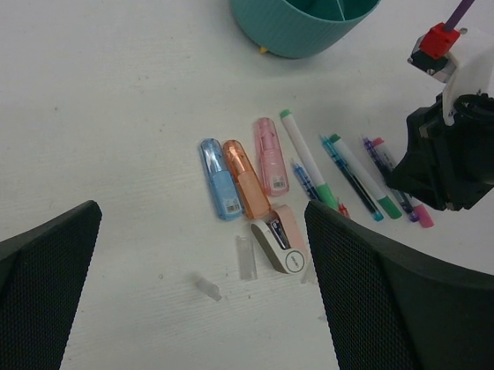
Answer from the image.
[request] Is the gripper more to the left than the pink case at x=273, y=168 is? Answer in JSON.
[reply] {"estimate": true}
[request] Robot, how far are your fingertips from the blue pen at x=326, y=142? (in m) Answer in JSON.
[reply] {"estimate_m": 0.287}
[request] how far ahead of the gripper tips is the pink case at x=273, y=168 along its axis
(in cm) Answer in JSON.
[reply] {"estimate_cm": 15.9}
